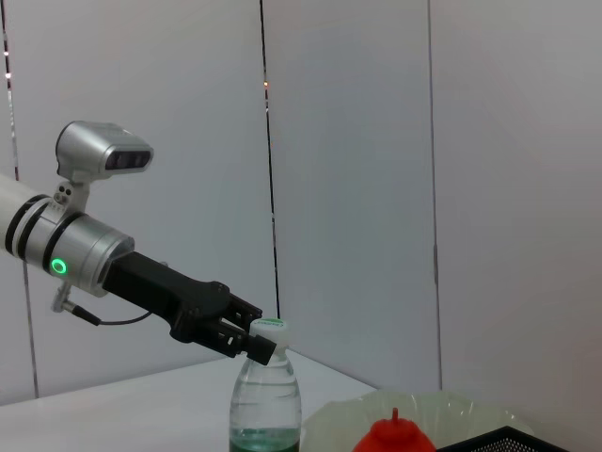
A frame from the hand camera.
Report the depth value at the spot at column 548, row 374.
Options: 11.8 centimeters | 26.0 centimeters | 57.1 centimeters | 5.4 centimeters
57.1 centimeters
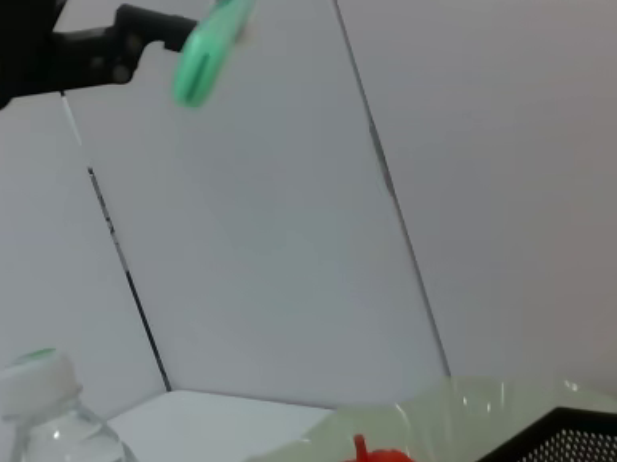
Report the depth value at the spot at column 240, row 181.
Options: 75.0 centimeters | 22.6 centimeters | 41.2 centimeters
75.0 centimeters
